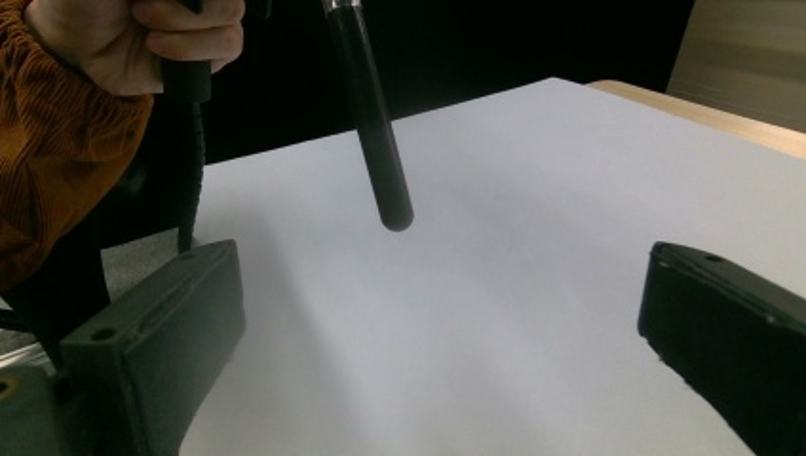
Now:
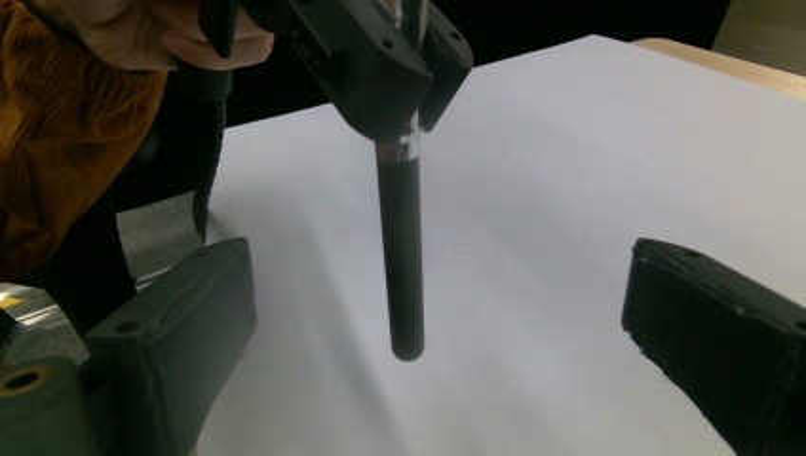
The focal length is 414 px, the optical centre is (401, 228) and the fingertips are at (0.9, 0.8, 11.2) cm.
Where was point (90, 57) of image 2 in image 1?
[91, 87]
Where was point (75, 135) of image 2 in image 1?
[72, 154]
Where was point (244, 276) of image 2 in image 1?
[231, 280]
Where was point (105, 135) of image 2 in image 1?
[98, 155]
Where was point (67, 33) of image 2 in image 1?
[72, 66]
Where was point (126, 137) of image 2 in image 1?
[115, 159]
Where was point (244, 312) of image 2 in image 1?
[231, 316]
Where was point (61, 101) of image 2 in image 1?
[64, 124]
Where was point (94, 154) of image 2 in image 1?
[85, 174]
